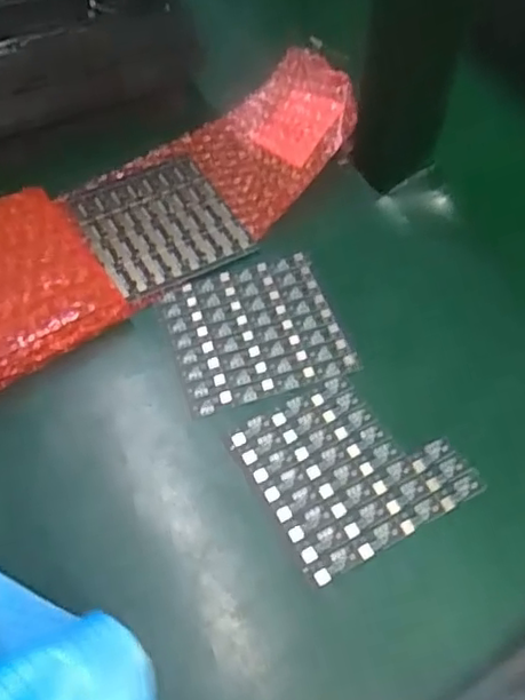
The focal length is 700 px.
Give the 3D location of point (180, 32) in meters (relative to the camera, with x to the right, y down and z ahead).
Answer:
(-0.056, -0.216, 0.470)

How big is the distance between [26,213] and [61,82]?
8.8cm

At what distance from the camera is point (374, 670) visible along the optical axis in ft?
1.000

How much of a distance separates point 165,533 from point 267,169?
26.2 centimetres

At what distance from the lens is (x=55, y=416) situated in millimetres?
390

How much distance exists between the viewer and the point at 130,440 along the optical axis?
0.378 m

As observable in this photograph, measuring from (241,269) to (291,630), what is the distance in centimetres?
21.9

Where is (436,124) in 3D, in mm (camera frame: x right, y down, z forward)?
(114, -148, 453)

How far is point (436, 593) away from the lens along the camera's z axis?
1.073 feet

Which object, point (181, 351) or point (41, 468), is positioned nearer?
point (41, 468)

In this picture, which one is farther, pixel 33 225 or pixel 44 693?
pixel 33 225

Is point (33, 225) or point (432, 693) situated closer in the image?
point (432, 693)

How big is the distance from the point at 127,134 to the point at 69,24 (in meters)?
0.092

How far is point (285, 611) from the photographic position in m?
0.327

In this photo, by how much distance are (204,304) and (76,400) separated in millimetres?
96

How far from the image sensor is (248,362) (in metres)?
0.406

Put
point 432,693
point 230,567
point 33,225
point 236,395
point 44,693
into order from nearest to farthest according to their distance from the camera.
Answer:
point 44,693
point 432,693
point 230,567
point 236,395
point 33,225

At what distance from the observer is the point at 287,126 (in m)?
0.492

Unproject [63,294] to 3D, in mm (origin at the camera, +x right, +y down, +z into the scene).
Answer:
(-117, -33, 409)

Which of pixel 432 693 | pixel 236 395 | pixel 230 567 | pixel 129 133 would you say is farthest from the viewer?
pixel 129 133

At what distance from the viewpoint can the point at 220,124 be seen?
526 mm

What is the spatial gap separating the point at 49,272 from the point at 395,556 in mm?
254

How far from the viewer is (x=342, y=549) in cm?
34.3
